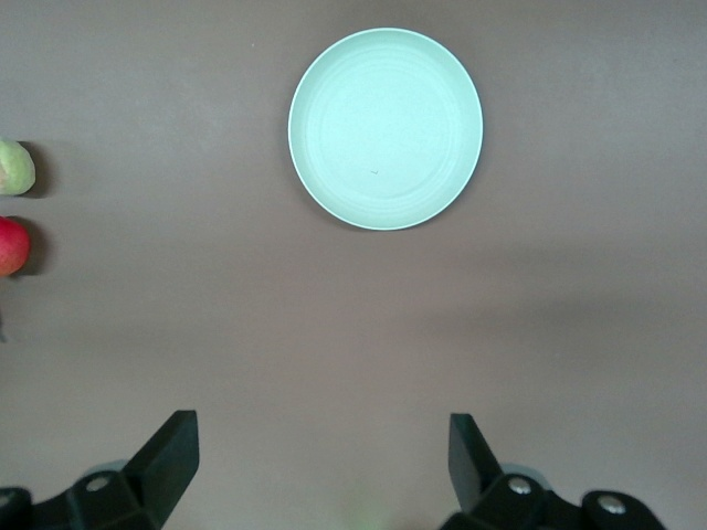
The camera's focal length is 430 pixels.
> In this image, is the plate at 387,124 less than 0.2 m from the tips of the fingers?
No
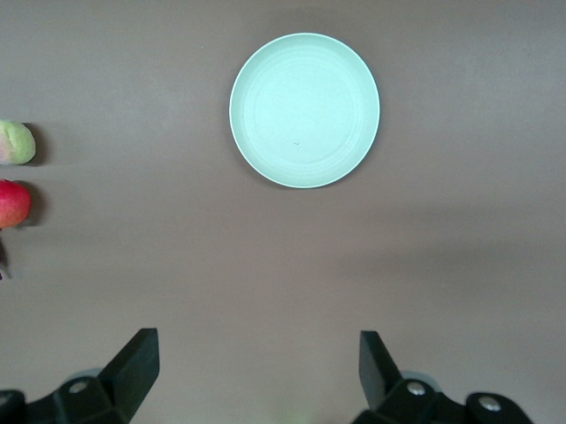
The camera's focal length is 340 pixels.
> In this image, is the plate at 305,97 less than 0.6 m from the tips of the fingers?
Yes
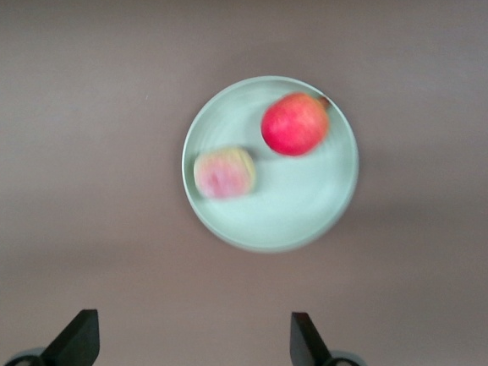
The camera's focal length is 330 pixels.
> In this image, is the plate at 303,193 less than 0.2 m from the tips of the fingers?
No
